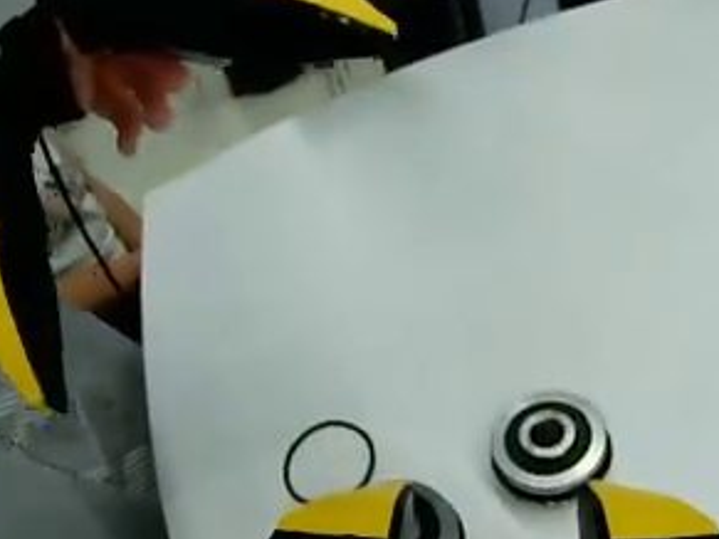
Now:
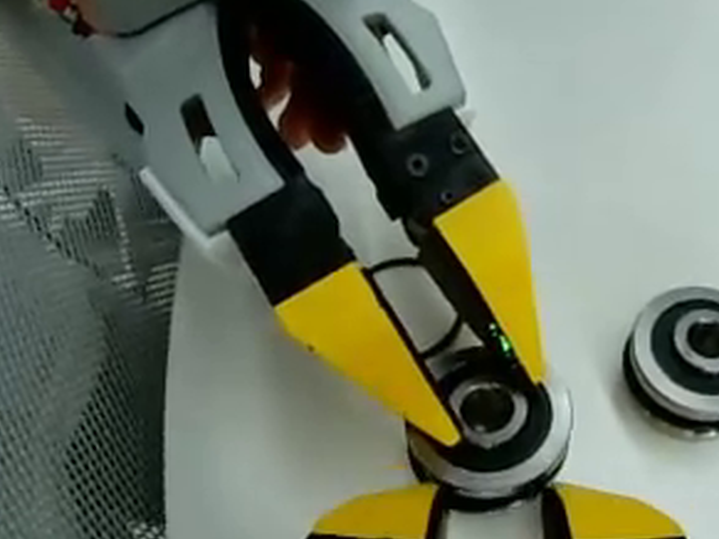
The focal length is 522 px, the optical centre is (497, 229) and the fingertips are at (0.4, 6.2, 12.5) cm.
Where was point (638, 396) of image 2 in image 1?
[509, 487]
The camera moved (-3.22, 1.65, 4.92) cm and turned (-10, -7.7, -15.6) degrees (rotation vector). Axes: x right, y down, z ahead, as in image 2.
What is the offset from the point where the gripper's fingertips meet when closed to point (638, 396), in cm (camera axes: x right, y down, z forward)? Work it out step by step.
In image 1: (509, 487)
Lens distortion: too large to triangulate
Depth by eye: about 13.2 cm
Right of the camera: about 3.8 cm
Down from the camera: about 4.5 cm
From the fingertips = (right, down, depth) - fingertips = (3.8, 4.5, 13.2) - (0.4, 6.2, 12.5) = (3.4, -1.7, 0.7) cm
Between the fingers? maybe
